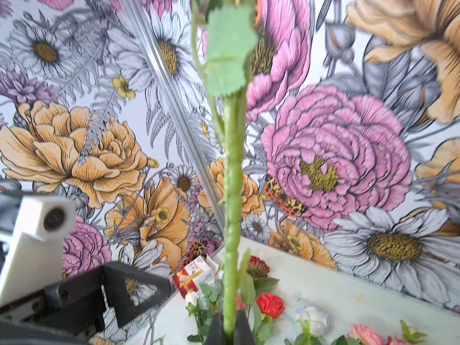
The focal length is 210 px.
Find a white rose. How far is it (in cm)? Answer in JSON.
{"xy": [311, 317], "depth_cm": 50.2}
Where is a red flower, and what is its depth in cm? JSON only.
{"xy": [270, 304], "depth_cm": 56.1}
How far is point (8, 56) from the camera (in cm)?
48.7
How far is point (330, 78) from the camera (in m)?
0.41
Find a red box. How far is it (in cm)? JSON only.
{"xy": [196, 273], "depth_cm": 74.2}
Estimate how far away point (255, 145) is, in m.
0.63
